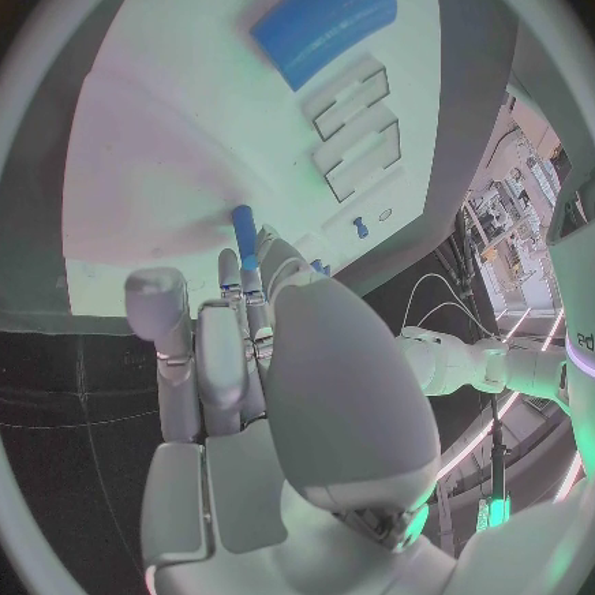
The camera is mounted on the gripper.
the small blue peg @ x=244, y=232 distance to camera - 4.9 inches
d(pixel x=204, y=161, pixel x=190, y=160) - 0.4 inches
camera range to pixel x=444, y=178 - 8.3 inches
